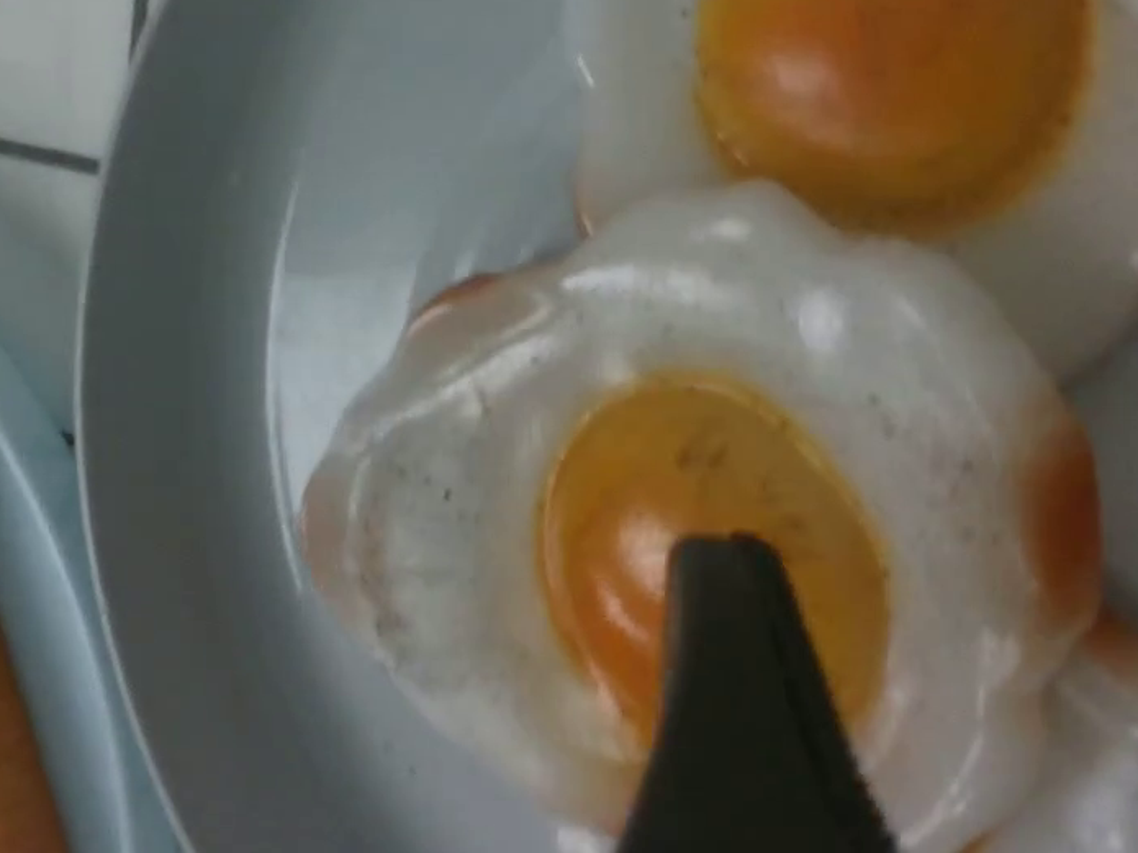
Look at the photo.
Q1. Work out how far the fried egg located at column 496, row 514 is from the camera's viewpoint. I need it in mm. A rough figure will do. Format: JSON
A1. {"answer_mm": 173}

